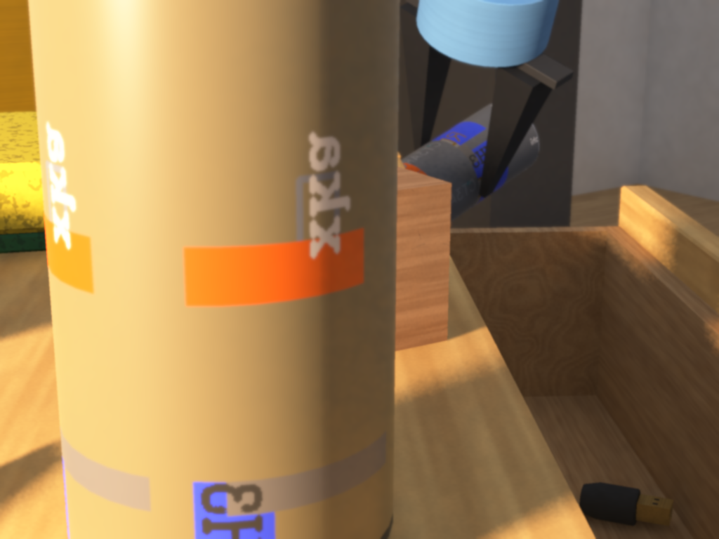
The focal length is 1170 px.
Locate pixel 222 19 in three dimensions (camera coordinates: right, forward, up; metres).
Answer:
(-0.017, 0.146, 0.031)

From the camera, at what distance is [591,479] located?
463 mm

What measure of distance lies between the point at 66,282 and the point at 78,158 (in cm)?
1.9

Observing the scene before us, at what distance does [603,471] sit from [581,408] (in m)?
0.065

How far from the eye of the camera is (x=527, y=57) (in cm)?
69.3

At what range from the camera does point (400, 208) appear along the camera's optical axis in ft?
0.902

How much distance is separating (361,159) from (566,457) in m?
0.344

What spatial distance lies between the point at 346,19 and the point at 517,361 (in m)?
0.400

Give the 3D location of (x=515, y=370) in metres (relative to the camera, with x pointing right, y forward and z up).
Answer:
(0.072, 0.540, -0.046)

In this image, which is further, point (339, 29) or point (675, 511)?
point (675, 511)

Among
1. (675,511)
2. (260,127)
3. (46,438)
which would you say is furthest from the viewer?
(675,511)

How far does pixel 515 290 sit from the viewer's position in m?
0.529

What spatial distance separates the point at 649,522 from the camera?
1.390 ft

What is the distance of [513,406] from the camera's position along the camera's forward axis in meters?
0.252

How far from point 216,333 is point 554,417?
1.255 feet

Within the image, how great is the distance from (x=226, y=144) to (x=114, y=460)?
50 mm

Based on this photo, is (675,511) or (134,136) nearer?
(134,136)

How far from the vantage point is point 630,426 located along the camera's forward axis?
0.493 m

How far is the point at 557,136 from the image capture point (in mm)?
1675

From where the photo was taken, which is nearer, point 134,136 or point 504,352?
point 134,136

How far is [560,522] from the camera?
203mm

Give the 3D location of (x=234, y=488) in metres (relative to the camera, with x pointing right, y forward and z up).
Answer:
(-0.017, 0.164, -0.031)

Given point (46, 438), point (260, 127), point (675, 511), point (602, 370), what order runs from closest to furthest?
point (260, 127)
point (46, 438)
point (675, 511)
point (602, 370)
